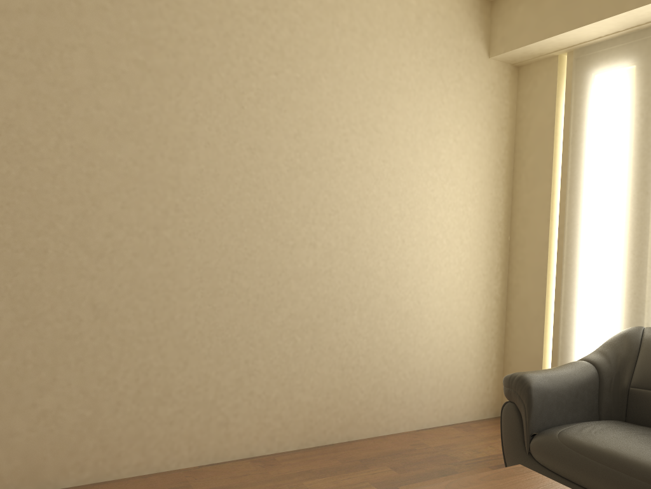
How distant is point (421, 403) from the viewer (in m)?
3.83

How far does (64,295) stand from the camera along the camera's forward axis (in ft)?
8.93

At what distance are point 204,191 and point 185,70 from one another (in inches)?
25.0

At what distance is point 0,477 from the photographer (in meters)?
2.62

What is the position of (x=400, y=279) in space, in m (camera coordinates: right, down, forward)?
(0.50, 0.23, 3.71)

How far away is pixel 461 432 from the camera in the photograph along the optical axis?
12.5ft

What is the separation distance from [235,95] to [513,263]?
7.73ft

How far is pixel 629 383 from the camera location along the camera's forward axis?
9.50 feet

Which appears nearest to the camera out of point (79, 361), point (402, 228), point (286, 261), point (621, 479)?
point (621, 479)

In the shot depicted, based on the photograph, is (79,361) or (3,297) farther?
(79,361)

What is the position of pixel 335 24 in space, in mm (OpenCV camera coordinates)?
(59, -1324, 3399)

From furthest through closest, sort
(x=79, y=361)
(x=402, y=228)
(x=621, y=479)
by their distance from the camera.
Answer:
(x=402, y=228)
(x=79, y=361)
(x=621, y=479)

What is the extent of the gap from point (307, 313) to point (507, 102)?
217 centimetres

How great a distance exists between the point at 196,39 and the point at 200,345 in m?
1.64

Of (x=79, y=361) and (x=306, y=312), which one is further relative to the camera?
(x=306, y=312)

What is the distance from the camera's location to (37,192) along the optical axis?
2646 mm

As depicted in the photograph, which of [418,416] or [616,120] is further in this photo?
[418,416]

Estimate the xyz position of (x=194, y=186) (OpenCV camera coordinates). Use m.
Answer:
(-0.70, -0.31, 3.01)

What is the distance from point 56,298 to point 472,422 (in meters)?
2.88

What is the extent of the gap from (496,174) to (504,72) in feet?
2.45

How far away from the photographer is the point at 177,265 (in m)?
2.98

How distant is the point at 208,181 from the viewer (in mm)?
3049

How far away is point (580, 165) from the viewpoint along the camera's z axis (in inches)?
144
